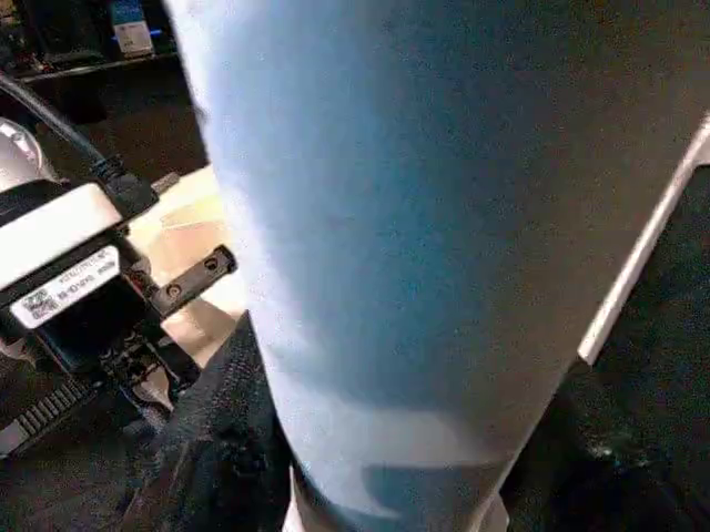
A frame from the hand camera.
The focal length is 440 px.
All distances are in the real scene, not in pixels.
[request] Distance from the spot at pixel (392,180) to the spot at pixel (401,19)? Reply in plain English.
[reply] Roughly 0.5 inches in a straight line.
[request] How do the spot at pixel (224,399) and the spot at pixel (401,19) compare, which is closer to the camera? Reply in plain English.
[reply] It looks like the spot at pixel (401,19) is nearer.
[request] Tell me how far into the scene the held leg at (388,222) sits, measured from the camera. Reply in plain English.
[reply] About 1.7 inches.
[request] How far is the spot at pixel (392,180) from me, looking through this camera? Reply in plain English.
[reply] I'd say 1.6 inches.
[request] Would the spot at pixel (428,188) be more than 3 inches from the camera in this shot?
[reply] Nope
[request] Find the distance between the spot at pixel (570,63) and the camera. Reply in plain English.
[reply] 1.3 inches or so.
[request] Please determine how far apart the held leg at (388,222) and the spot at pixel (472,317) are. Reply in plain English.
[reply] roughly 0.6 inches
